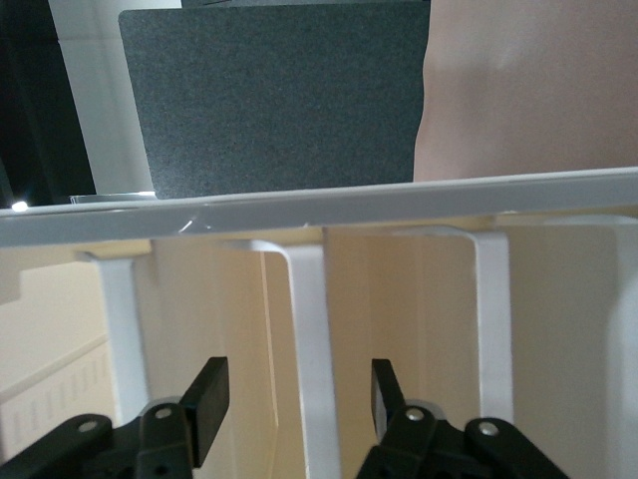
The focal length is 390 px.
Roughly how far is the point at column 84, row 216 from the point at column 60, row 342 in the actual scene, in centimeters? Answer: 10.1 cm
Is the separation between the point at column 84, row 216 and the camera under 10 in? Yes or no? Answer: Yes
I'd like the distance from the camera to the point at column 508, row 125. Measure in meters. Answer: 0.301 m
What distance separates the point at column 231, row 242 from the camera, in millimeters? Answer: 137 mm
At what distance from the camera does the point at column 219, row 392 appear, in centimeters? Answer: 14.7 cm
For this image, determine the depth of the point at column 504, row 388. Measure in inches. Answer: 5.6 in
